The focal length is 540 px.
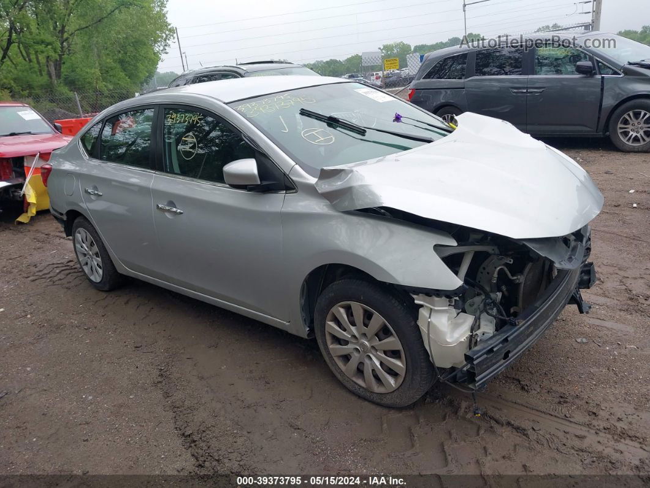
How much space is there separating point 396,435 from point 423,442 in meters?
0.15

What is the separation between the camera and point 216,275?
3646mm

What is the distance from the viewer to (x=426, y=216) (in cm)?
262

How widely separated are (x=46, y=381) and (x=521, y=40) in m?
8.58

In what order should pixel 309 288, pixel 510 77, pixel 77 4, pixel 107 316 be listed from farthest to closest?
pixel 77 4
pixel 510 77
pixel 107 316
pixel 309 288

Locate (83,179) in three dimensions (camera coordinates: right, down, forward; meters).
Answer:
(-2.10, -0.56, 4.69)

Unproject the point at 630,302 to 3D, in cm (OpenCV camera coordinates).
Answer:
(225, 44, 399)

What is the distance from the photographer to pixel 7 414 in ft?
11.1

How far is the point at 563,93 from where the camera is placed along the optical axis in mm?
8438

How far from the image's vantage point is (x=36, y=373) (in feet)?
12.6

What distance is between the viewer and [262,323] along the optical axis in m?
4.19

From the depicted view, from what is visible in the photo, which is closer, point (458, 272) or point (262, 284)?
point (458, 272)

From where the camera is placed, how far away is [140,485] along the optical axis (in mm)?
2703

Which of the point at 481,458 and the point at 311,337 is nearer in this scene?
the point at 481,458

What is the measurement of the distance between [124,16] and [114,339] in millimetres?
30612

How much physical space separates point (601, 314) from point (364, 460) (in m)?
2.21

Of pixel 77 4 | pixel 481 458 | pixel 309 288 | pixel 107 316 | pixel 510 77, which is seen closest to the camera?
pixel 481 458

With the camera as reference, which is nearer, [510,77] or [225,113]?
[225,113]

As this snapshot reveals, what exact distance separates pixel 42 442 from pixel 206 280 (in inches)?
53.3

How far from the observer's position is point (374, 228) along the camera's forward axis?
9.25ft

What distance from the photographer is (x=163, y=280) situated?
416cm

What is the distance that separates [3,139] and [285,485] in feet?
25.7

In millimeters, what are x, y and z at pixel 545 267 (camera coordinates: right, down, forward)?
(1269, 134, 3109)
